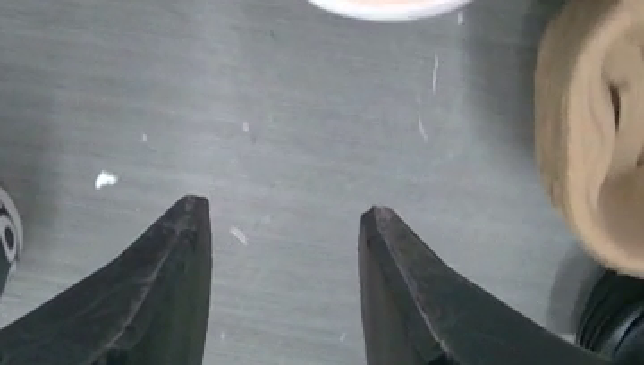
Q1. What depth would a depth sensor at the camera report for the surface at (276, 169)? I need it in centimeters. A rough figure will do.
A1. 35 centimeters.

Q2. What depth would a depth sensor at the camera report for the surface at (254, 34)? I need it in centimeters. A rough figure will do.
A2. 33 centimeters.

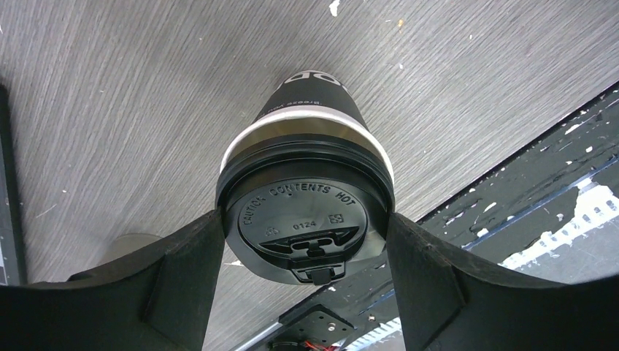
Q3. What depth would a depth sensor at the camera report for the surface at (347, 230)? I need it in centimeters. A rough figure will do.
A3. 14 centimeters.

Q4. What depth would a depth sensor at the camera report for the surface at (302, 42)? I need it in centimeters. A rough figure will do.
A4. 22 centimeters.

